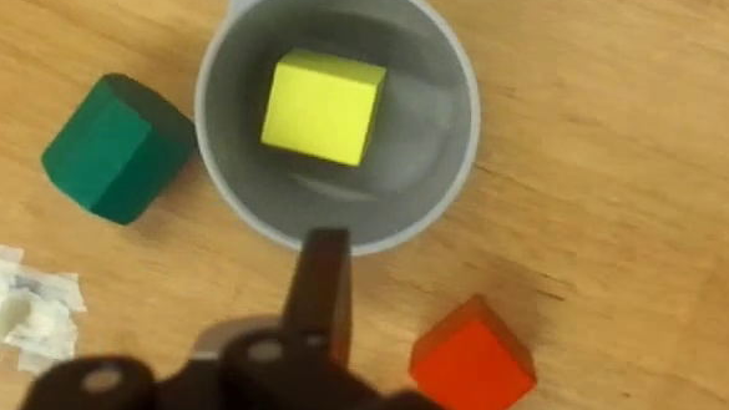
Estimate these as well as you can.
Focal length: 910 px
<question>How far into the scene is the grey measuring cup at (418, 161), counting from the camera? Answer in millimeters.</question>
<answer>It's roughly 327 millimeters from the lens.</answer>
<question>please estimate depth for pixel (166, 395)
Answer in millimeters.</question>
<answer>117 millimeters from the camera.</answer>
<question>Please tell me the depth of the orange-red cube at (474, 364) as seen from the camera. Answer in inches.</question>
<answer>The orange-red cube at (474, 364) sits about 12.2 inches away.</answer>
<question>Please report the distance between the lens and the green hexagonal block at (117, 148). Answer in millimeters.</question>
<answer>The depth is 303 millimeters.</answer>
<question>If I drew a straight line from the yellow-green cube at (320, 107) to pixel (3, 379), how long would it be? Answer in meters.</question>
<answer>Just about 0.170 meters.</answer>
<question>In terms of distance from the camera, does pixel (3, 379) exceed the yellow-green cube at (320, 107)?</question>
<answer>yes</answer>
